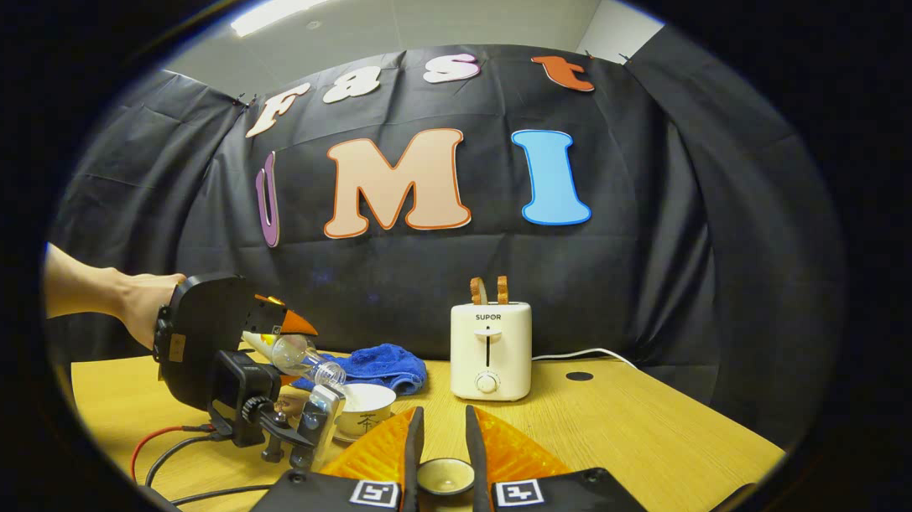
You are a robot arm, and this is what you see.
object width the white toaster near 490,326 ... 12 centimetres
